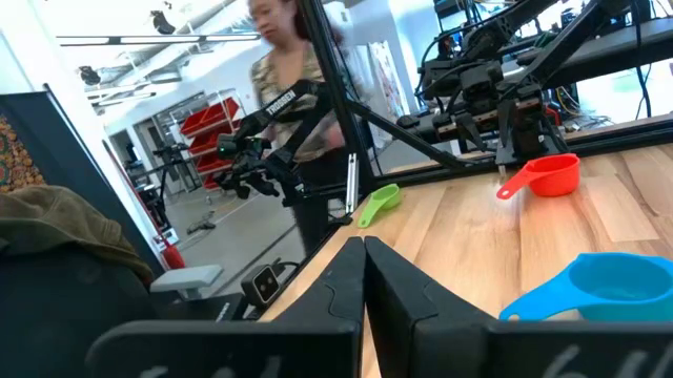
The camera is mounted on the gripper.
quick check: the blue measuring cup at (613, 285) left or right of the tool tip
Answer in JSON.
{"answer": "right"}
how far is the blue measuring cup at (613, 285) in front of gripper along the direction its pointing
Give it in inches. No need to be exact. Answer in JSON.
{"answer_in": 6}
Quick one: in the hand's frame, is the blue measuring cup at (613, 285) up or down from the tool line, and how far in inches? No need to be exact. Answer in JSON. Use signs: + is down.
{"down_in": 5}
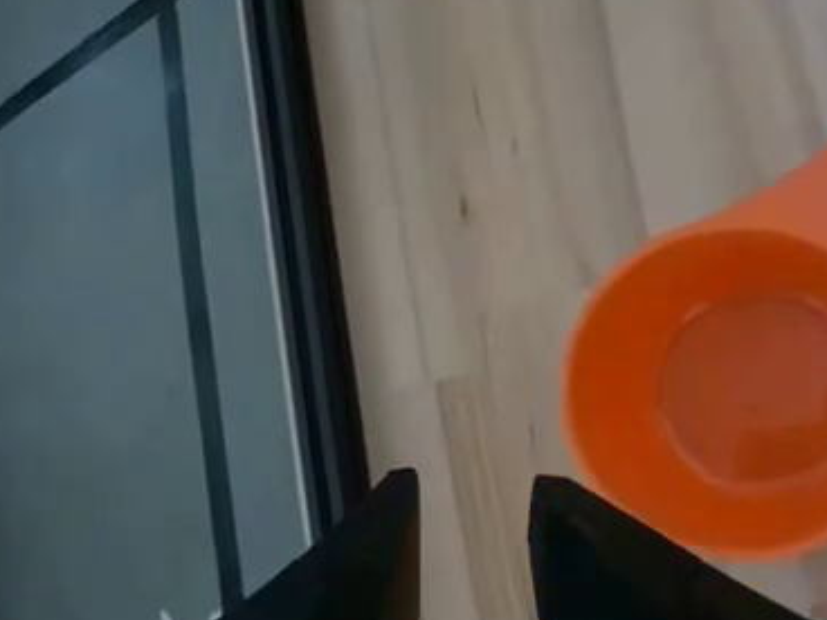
quick check: the orange cup at (753, 356) left or right of the tool tip
Answer in JSON.
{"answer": "right"}
how far is the orange cup at (753, 356) in front of gripper along the direction its pointing
Give it in inches. No need to be exact. Answer in JSON.
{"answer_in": 5}
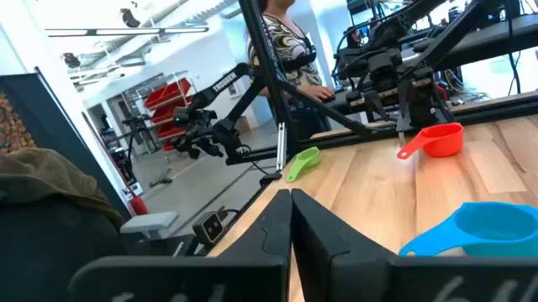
quick check: the blue measuring cup at (490, 227) left or right of the tool tip
Answer in JSON.
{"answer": "right"}
how far is the blue measuring cup at (490, 227) in front of gripper along the direction its pointing
Give it in inches. No need to be exact. Answer in JSON.
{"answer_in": 6}
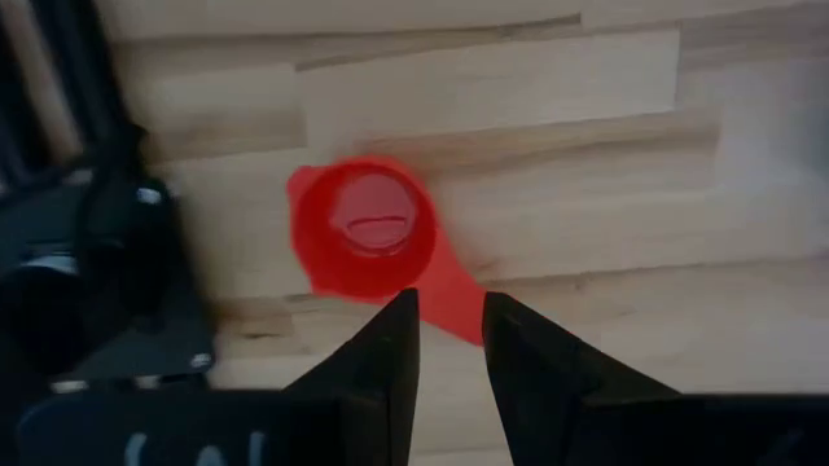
quick check: the red cup at (372, 250) left or right of the tool tip
Answer in JSON.
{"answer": "left"}
how far is the red cup at (372, 250) in front of gripper along the direction its pointing
Give it in inches. No need to be exact. Answer in JSON.
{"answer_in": 6}
